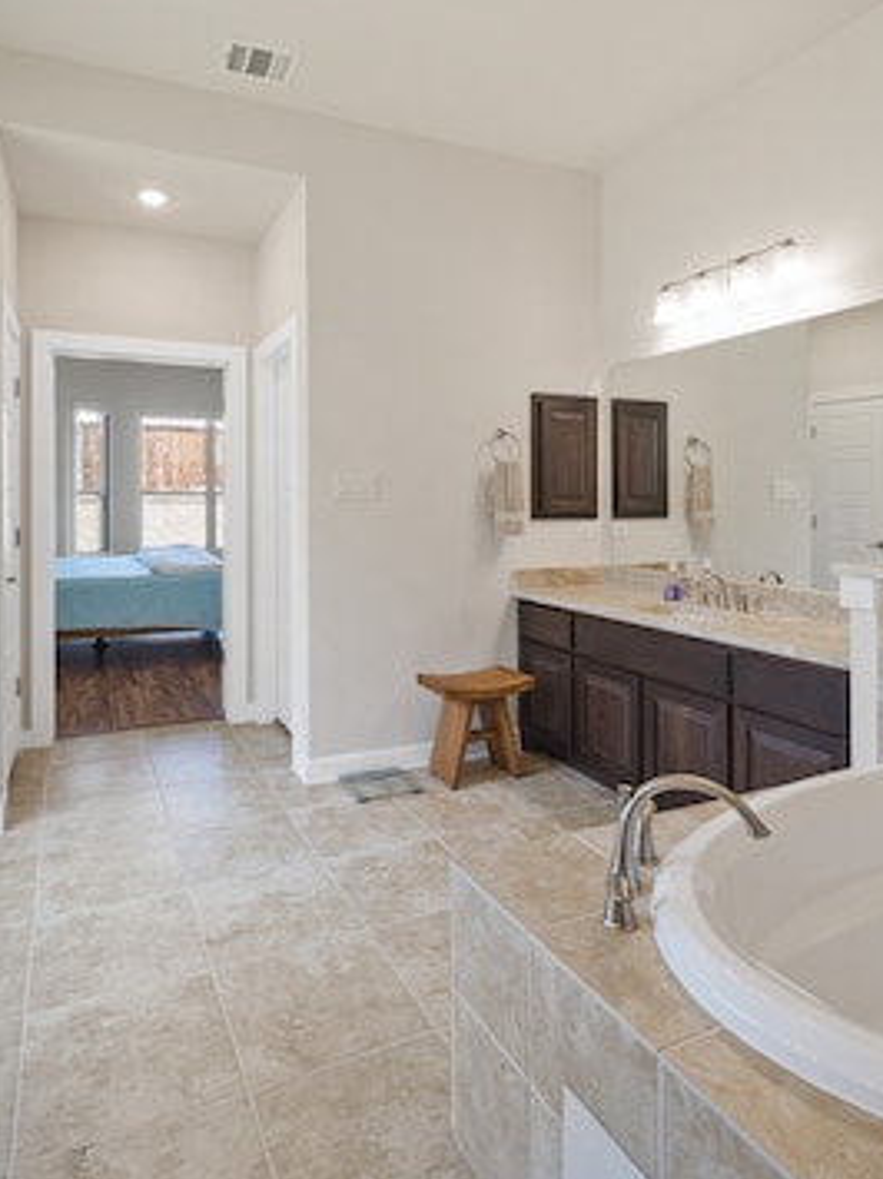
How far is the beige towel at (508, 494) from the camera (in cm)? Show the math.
Edges: (504, 461), (508, 537)
Actual size ≈ 34.4 cm
Apparent size = √((508 - 504)² + (537 - 461)²) = 76 px
Focal length ≈ 760 px
Distance from the camera = focal length · actual size / apparent size = 760 · 34.4 / 76 = 344.0 cm
